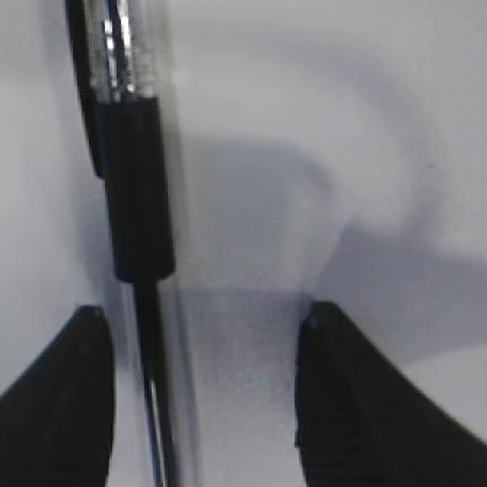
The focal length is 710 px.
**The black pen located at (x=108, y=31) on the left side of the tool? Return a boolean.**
True

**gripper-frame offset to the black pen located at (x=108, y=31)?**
Left: 1.4 cm, then up: 4.8 cm, then forward: 1.1 cm

